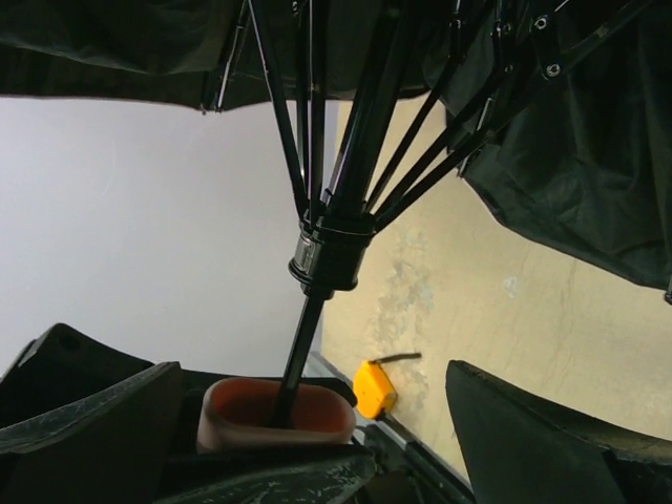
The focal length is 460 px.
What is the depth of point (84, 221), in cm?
55.5
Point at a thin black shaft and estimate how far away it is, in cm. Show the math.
Position in the image: (280, 420)
Opposite edges: (277, 428), (318, 293)
Span in the image = sqrt((318 - 277)^2 + (428 - 293)^2) = 141 px
Real span: about 4.9 cm
Depth = focal length * real span / span in the image = 460 * 4.9 / 141 = 16.0 cm
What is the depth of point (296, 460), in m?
0.15
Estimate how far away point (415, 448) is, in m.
0.46
